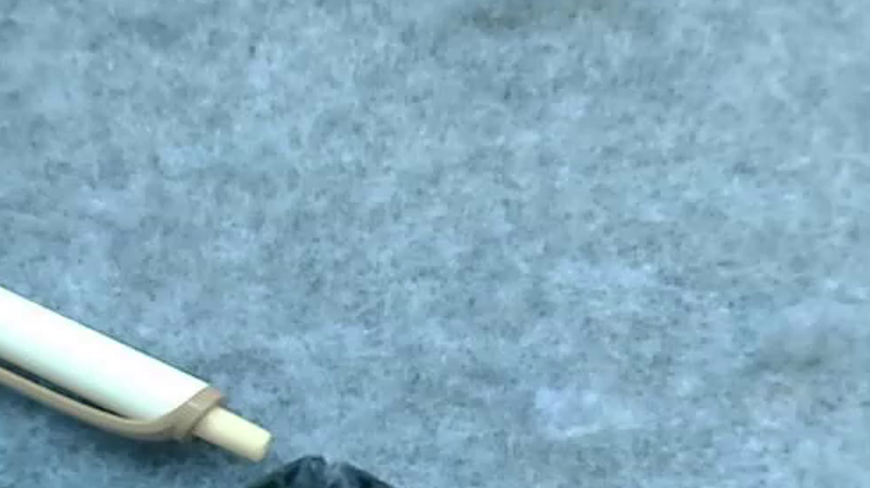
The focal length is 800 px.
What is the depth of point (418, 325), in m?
0.138
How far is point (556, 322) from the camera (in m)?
0.138
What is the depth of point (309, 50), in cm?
14.5
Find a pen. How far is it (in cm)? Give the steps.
Pixel: (45, 350)
Edges: (2, 383), (38, 306)
Size in the image = sqrt((38 - 2)^2 + (383 - 306)^2) = 85 px
Actual size ≈ 1.4 cm
Distance from the camera = focal length * actual size / size in the image = 800 * 1.4 / 85 = 13.2 cm
